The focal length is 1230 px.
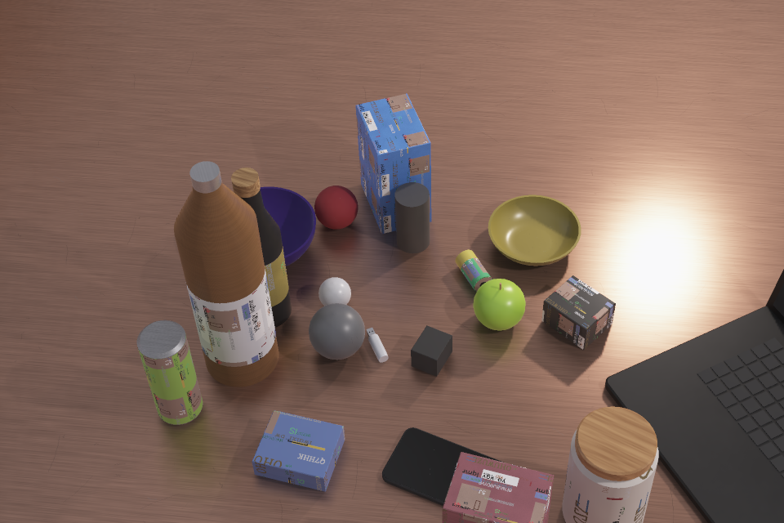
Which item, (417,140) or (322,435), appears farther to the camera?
(417,140)

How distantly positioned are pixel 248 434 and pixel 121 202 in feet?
1.39

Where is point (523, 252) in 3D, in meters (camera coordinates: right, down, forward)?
(0.167, -0.011, 1.564)

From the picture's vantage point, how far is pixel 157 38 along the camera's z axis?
1.88 m

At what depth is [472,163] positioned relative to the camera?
1679 millimetres

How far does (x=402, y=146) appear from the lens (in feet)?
4.92

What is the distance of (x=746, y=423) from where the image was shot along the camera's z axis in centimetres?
137.4

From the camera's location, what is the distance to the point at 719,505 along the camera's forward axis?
4.292 ft

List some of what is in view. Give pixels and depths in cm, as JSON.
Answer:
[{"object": "bottle", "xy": [226, 280], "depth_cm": 130.1}, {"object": "ball", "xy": [336, 207], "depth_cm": 156.5}]

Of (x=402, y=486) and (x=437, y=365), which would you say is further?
(x=437, y=365)

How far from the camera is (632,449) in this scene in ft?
3.95

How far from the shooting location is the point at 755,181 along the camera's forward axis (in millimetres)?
1641

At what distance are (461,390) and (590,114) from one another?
511 millimetres

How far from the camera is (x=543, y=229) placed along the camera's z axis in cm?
159.0

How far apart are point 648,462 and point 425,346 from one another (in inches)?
13.11

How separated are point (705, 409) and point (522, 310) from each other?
238 mm

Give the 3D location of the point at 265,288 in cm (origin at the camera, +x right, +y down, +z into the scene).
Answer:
(-14.0, 3.0, 136.6)

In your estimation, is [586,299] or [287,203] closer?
[586,299]
